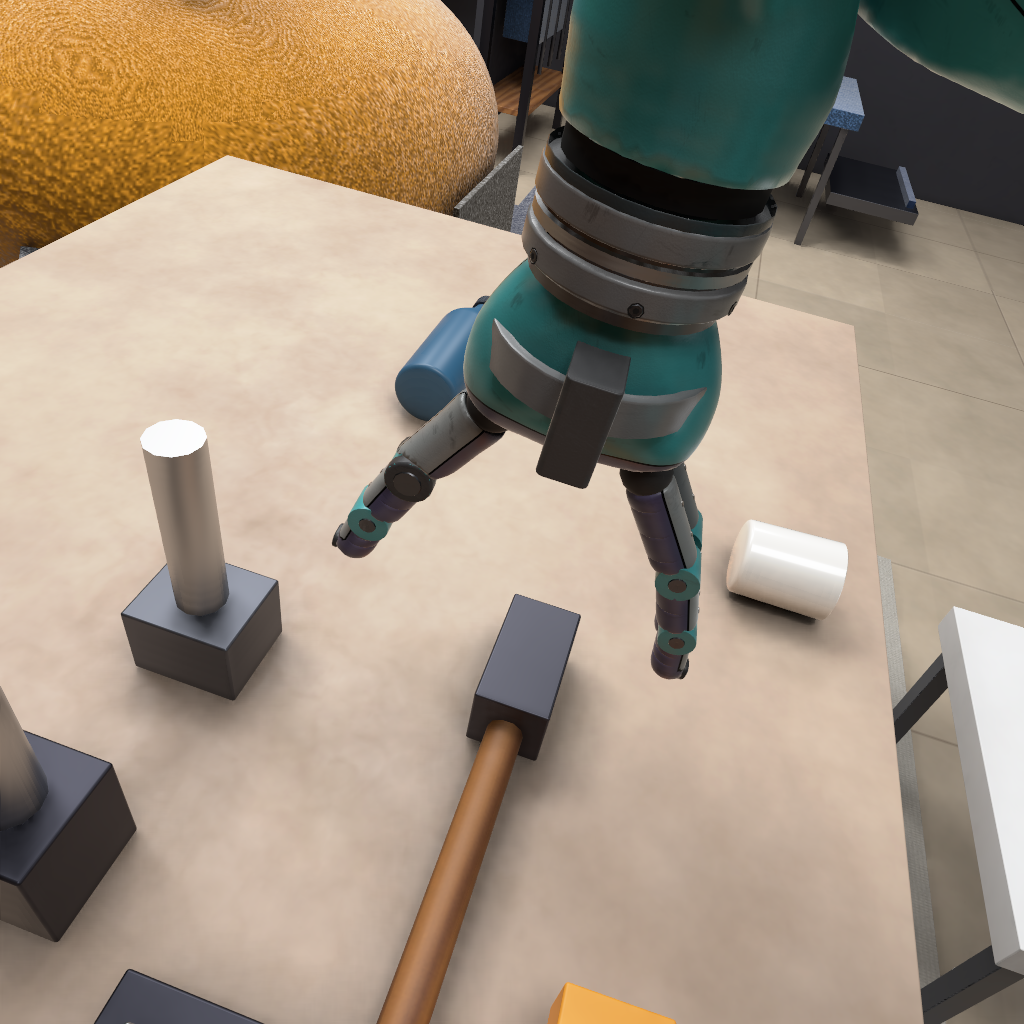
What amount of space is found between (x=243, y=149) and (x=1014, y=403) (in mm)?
2501

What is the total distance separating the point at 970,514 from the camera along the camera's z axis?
2.10m

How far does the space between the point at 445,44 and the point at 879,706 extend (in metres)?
1.93

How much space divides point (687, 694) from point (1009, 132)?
448.5cm

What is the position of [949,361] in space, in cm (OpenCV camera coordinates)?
(156.6, -53.9, 276.2)

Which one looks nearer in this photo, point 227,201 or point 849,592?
point 849,592

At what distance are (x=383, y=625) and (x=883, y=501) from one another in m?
1.83

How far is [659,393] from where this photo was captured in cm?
20.3

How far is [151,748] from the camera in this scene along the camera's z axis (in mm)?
517

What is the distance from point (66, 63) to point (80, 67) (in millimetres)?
22

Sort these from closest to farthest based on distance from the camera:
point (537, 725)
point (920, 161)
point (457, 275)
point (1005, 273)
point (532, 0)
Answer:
point (537, 725) → point (457, 275) → point (532, 0) → point (1005, 273) → point (920, 161)

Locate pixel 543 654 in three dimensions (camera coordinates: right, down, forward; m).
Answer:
(0.023, 0.103, 0.555)

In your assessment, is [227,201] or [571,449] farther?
[227,201]

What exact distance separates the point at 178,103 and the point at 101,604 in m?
1.19

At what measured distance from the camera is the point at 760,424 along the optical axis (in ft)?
3.04

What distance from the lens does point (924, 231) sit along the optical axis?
3770mm

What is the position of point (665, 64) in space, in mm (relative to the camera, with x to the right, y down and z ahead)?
(30, -86, 149)

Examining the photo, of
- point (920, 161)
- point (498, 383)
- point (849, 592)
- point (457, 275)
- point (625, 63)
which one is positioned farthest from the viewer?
point (920, 161)

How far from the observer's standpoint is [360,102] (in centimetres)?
162.6

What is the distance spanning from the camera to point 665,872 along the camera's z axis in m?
0.51

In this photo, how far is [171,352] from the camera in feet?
2.79

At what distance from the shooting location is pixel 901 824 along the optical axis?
22.07 inches

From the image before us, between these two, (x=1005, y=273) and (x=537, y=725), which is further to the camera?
(x=1005, y=273)
